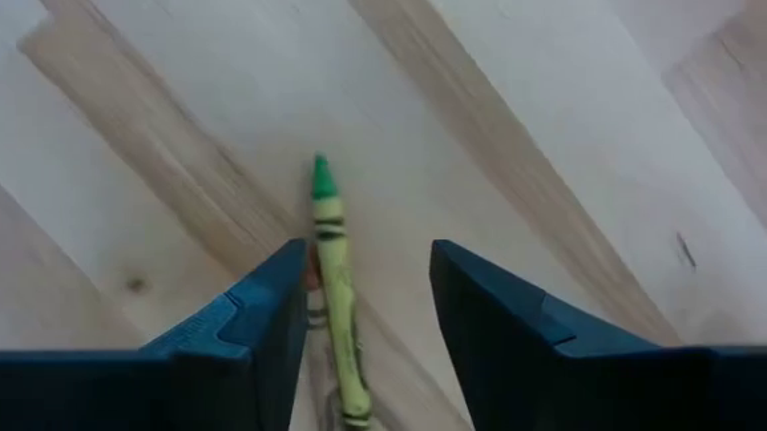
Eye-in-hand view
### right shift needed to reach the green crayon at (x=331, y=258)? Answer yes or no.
no

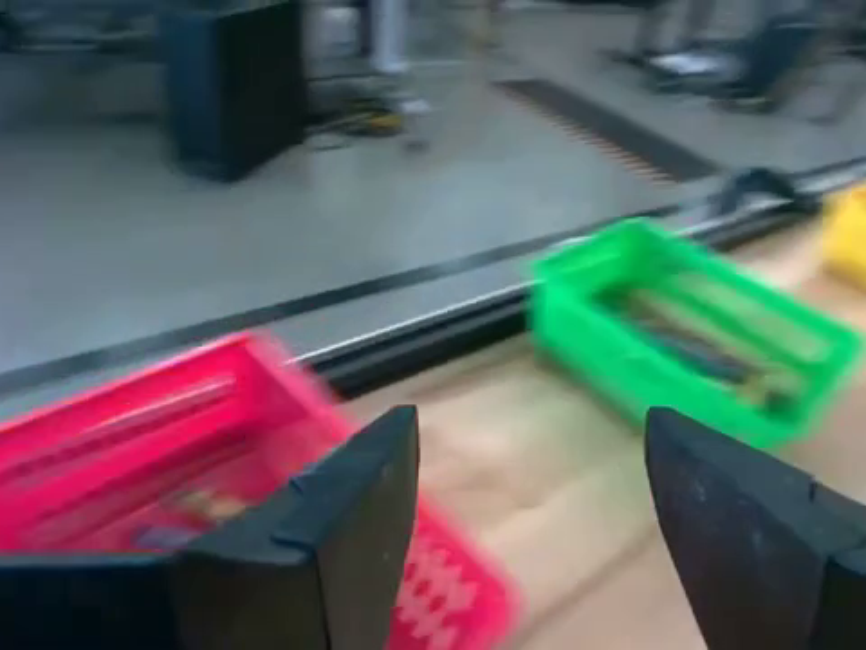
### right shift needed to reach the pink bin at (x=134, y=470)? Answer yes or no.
no

